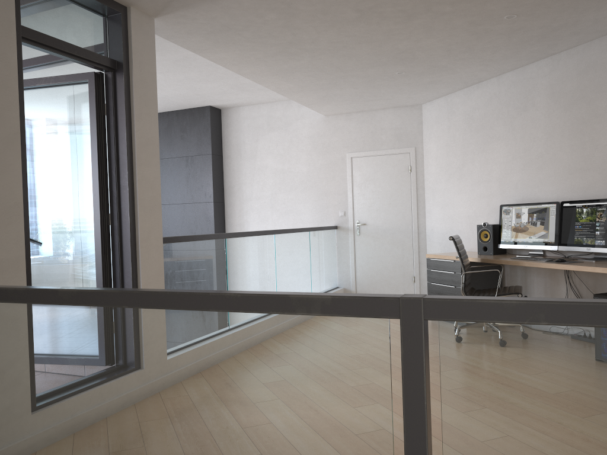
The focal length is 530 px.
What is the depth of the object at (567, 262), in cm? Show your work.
Endpoints: (544, 262), (584, 262)
True span: about 34.6 cm
Apparent span = 584 - 544 = 40 px
Distance = focal length * true span / apparent span = 530 * 34.6 / 40 = 458.4 cm
